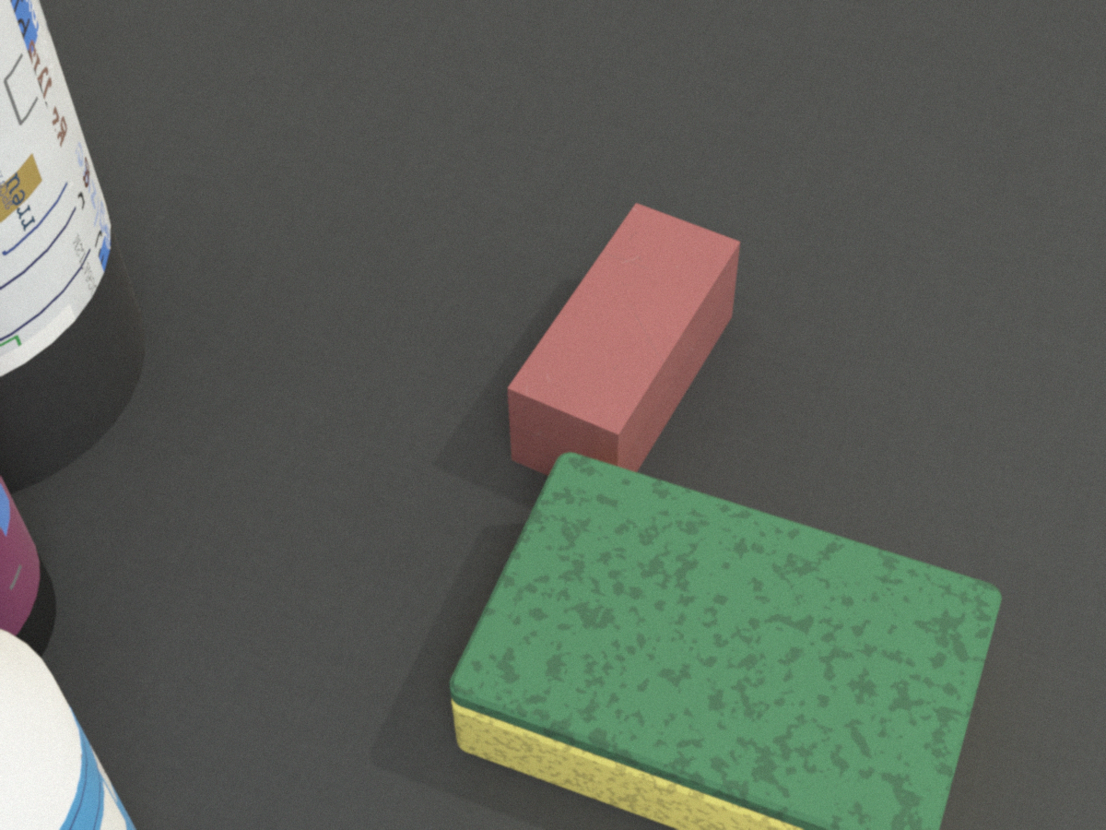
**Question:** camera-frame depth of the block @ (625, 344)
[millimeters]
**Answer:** 387 millimeters

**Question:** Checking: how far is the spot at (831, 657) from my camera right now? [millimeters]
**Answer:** 338 millimeters

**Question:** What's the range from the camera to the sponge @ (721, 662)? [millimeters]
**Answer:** 337 millimeters

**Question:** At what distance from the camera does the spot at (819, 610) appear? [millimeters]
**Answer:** 344 millimeters

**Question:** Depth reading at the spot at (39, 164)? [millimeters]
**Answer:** 347 millimeters

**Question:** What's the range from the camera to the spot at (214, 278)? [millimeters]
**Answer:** 440 millimeters

